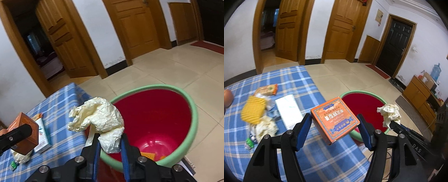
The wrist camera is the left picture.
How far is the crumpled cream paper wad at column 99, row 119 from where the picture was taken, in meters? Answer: 0.110
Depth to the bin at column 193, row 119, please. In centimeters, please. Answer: 17.7
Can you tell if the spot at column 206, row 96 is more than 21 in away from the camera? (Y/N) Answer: Y.
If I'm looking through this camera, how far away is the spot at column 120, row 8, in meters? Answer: 1.576
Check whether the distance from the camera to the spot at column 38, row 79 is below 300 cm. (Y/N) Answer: Y.
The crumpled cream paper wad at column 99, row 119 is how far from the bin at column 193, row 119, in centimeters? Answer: 17.8
